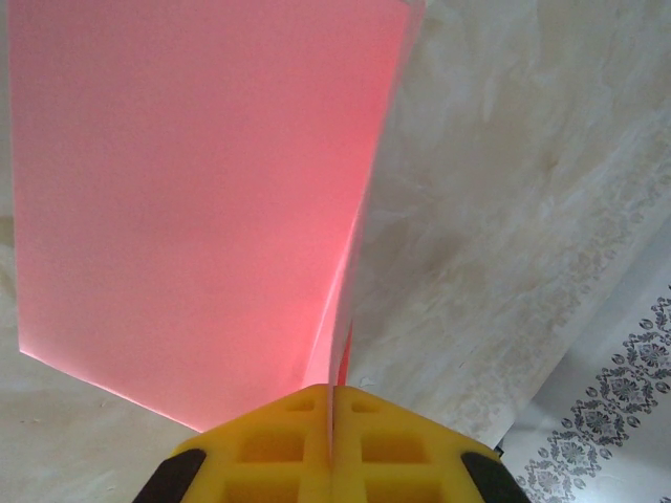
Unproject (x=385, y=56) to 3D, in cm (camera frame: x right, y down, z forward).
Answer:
(1.6, -5.7, 11.8)

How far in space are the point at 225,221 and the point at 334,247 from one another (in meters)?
0.045

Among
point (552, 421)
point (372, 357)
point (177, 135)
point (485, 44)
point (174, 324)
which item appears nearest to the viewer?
point (177, 135)

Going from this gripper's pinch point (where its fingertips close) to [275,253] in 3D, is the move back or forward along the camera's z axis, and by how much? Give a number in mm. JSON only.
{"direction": "forward", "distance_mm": 36}

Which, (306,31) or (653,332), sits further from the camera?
(653,332)

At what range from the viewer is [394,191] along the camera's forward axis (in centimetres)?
15.3

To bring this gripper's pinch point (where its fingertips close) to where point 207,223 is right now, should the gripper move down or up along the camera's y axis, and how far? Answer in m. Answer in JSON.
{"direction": "up", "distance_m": 0.043}

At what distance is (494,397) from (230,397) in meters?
0.355

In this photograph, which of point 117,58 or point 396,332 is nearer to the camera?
point 117,58

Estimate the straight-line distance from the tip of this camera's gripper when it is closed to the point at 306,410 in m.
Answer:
0.016

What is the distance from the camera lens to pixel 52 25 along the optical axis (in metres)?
0.072

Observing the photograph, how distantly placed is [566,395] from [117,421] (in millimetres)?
644

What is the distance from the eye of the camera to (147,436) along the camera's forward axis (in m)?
0.141

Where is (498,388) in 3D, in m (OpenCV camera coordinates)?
(0.172, 0.135, 0.415)

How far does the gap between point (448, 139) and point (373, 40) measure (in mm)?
56

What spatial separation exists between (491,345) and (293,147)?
271 mm

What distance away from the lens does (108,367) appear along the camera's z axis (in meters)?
0.116

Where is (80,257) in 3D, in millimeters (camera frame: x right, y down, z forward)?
(-58, 1, 96)

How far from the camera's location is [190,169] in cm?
10.0

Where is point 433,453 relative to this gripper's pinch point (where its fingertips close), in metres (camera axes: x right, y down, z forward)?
(0.015, -0.004, -0.031)

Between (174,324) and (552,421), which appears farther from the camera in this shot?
(552,421)

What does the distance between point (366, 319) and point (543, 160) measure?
12.6 centimetres

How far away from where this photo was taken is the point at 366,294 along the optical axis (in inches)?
7.01

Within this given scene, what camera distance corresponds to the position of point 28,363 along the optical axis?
10.2 centimetres

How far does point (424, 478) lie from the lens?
5.8 centimetres

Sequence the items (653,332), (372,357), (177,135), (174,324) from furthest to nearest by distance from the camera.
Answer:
(653,332)
(372,357)
(174,324)
(177,135)

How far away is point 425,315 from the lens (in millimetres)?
224
